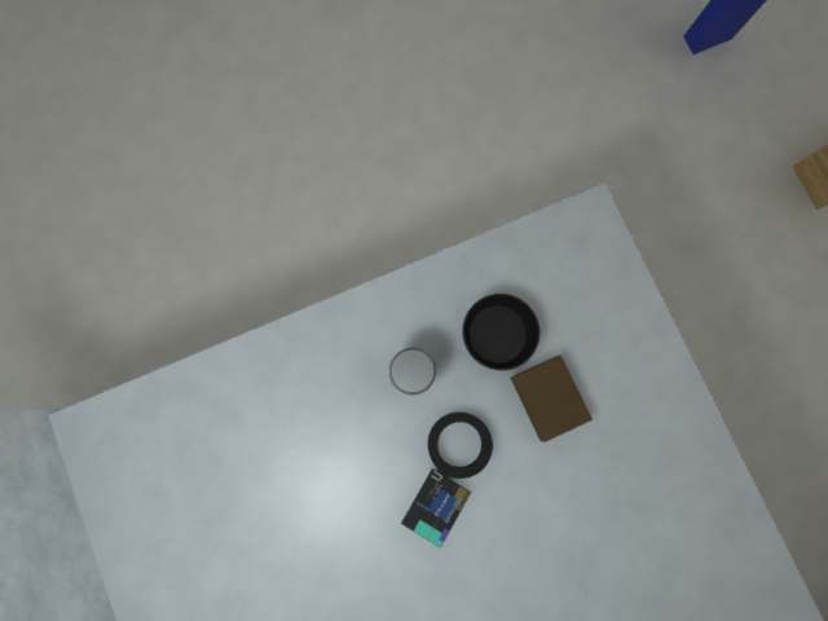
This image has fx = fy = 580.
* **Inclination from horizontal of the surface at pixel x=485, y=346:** 0°
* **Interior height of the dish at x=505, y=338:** 4.0 cm
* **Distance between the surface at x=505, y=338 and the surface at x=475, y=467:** 22.6 cm
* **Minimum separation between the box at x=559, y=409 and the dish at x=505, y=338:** 1.3 cm
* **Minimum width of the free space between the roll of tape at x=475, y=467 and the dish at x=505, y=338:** 8.4 cm
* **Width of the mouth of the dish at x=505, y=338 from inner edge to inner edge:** 12.4 cm
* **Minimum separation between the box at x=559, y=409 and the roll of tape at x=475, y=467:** 7.4 cm
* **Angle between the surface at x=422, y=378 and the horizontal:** 1°
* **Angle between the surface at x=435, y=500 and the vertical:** 90°
